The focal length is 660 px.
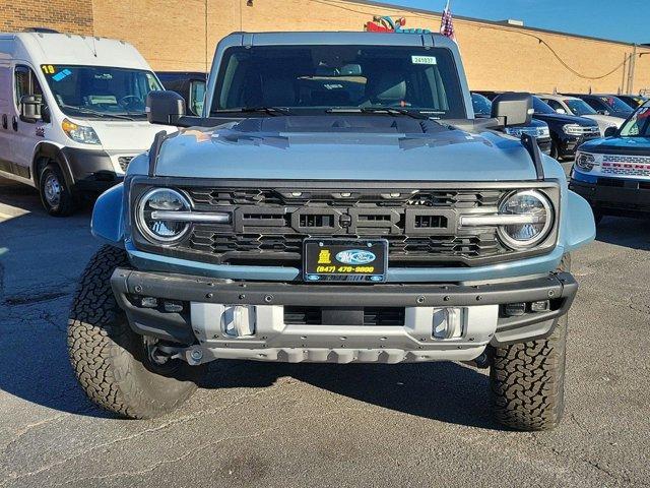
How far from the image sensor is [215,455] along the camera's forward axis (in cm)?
309

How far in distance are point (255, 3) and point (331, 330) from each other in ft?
91.1

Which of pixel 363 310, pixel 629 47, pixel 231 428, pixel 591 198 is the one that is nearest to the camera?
pixel 363 310

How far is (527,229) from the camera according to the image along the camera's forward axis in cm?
278

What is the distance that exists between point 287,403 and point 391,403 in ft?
1.86

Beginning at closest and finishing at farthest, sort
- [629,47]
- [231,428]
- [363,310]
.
[363,310]
[231,428]
[629,47]

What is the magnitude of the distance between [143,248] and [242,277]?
441 mm

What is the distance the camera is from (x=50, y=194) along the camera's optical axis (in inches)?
358

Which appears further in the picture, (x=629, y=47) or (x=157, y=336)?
(x=629, y=47)

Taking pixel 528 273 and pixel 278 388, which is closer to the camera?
pixel 528 273

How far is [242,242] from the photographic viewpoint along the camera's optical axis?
272 cm

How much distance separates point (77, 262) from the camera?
21.2 ft

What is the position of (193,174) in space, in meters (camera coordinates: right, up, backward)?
(-0.54, 0.29, -2.72)

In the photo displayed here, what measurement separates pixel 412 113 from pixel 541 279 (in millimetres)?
1618

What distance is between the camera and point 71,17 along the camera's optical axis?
20.2 metres

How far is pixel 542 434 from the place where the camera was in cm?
328

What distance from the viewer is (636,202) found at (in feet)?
24.8

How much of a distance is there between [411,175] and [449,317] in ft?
1.93

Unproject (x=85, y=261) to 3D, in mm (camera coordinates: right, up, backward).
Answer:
(-2354, -175, -6531)

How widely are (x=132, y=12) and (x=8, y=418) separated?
912 inches

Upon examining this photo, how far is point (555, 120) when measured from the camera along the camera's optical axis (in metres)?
16.4

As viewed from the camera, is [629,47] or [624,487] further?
[629,47]

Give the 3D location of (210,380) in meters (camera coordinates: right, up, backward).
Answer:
(-0.67, -0.80, -3.89)
